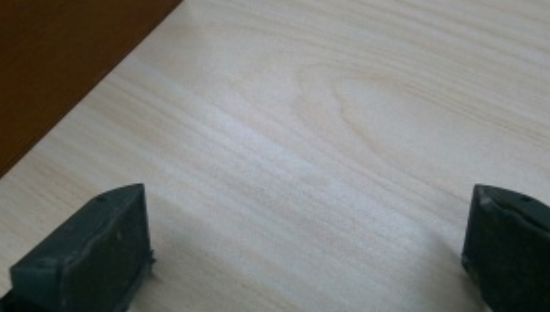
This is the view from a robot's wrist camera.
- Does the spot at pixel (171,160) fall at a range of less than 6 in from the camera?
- Yes
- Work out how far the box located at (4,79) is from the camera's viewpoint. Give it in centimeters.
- 10.3 cm
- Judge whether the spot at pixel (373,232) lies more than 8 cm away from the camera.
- Yes
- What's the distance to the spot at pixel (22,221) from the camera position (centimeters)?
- 10.6 cm
